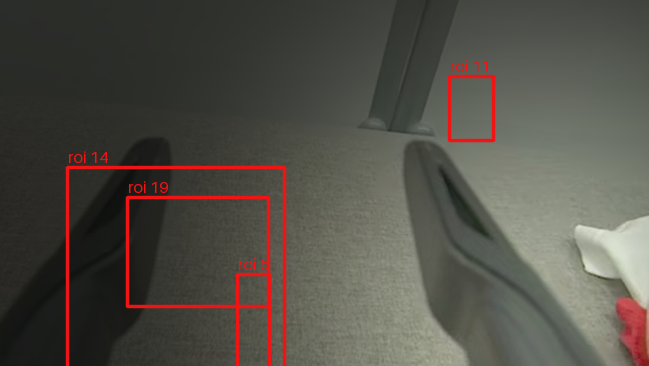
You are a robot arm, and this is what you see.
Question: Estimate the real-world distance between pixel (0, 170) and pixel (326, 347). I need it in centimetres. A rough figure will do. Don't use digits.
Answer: twenty-two centimetres

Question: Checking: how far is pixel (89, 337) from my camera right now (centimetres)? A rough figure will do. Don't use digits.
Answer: seven centimetres

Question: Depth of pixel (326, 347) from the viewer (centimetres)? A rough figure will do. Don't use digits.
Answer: twenty-seven centimetres

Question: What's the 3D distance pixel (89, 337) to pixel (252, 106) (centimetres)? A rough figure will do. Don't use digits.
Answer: seventy centimetres

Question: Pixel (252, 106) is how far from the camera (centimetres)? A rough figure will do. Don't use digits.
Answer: seventy-six centimetres

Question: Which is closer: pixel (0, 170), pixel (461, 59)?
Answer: pixel (0, 170)

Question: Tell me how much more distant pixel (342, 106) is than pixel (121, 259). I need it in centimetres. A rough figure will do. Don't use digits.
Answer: seventy centimetres

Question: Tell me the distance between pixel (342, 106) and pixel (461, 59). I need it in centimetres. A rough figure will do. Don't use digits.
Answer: sixteen centimetres

